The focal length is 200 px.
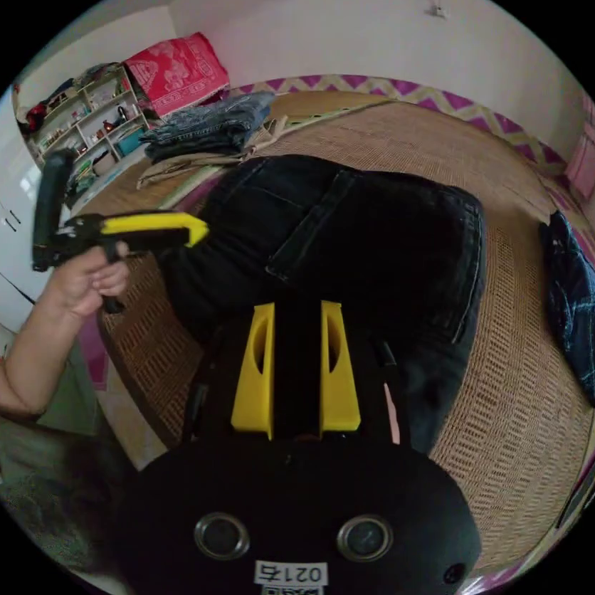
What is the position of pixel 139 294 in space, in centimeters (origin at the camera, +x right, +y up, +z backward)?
(-23.4, 0.7, -24.6)

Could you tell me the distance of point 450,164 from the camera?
35.7 cm

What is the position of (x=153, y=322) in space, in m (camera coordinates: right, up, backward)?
(-0.184, -0.031, -0.219)

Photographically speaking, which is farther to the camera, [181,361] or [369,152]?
[369,152]

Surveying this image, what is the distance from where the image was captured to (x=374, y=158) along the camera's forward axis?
0.367 metres

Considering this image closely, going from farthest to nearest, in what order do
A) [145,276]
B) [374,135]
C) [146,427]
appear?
[374,135], [145,276], [146,427]

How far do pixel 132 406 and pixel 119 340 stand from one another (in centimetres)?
9.5

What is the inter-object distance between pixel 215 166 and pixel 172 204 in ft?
0.483

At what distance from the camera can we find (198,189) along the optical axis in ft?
1.220

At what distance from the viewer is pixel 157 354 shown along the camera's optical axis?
0.649 feet

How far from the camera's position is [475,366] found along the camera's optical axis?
0.140 m

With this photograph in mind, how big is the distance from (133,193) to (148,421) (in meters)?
0.632

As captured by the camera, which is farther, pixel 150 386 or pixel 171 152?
pixel 171 152

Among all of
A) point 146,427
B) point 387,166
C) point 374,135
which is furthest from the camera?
point 374,135

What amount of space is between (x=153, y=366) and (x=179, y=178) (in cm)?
44.6

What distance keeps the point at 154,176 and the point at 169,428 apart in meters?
0.599

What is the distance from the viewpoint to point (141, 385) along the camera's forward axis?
0.594 ft

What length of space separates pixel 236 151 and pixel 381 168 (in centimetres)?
32.8

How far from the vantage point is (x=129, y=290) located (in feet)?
0.835

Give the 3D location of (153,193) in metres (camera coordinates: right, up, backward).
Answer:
(-0.363, 0.264, -0.398)

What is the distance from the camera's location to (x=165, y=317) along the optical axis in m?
0.220

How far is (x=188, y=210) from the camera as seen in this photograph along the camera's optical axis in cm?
33.0

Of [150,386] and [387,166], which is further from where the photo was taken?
[387,166]
